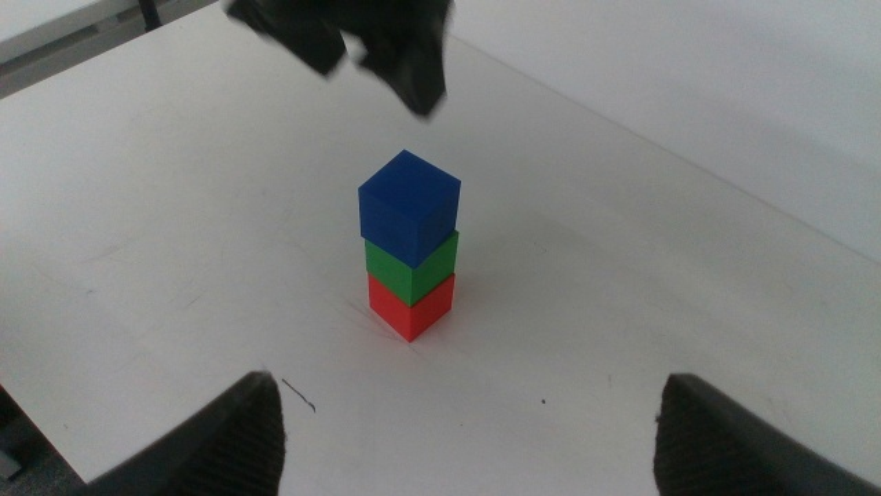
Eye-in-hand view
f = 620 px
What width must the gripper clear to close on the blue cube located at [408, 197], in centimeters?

Width-wise, the blue cube located at [408, 197] comes in at 7.0cm.

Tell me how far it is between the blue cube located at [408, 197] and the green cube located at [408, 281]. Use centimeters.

Going straight from the blue cube located at [408, 197] to the green cube located at [408, 281] covers 7.1cm.

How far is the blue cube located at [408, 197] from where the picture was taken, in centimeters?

In camera coordinates, the blue cube located at [408, 197] has a depth of 41.0cm.

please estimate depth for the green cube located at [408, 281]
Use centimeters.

The depth of the green cube located at [408, 281] is 45.2cm.

